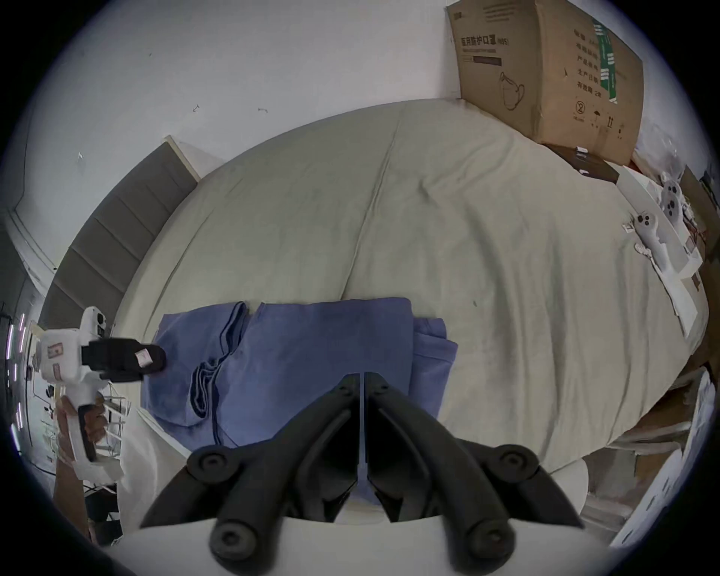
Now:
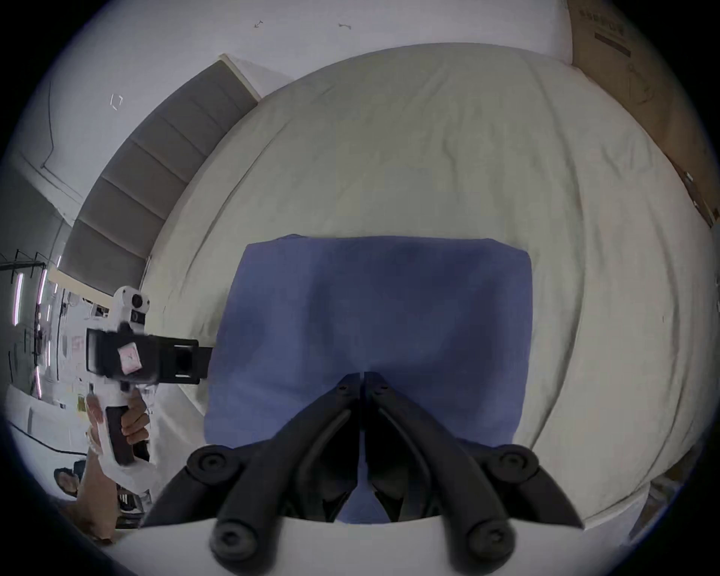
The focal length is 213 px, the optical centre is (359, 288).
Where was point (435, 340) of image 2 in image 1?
[243, 347]
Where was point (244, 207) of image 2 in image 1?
[178, 285]
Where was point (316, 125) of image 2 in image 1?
[223, 220]
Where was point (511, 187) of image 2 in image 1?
[309, 251]
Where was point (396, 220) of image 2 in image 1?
[245, 288]
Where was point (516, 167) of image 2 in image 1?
[319, 235]
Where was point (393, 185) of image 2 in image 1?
[248, 266]
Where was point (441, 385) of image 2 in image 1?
[246, 369]
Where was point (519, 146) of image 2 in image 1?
[330, 216]
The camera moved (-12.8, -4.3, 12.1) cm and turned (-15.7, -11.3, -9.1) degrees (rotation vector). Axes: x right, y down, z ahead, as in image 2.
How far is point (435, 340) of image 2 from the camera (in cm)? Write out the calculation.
Match in image 1: (243, 347)
Lens distortion: too large to triangulate
Depth by eye ≈ 11.1 cm
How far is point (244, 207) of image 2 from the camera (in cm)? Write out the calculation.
Match in image 1: (178, 285)
Lens distortion: too large to triangulate
Depth by eye ≈ 26.8 cm
